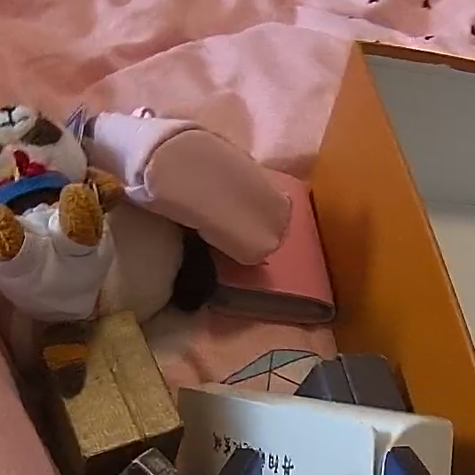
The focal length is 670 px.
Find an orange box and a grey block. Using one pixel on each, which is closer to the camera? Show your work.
Orange box: at (383, 265), depth ~ 30.1 cm
Grey block: at (357, 380), depth ~ 26.0 cm
Depths: 26.0 < 30.1
Closer to the camera: grey block
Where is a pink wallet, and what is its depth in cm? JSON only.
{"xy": [286, 282], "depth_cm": 35.0}
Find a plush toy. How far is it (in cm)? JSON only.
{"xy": [37, 211], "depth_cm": 22.5}
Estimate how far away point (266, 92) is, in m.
0.44
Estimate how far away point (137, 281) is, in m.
0.30
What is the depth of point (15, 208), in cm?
22.8
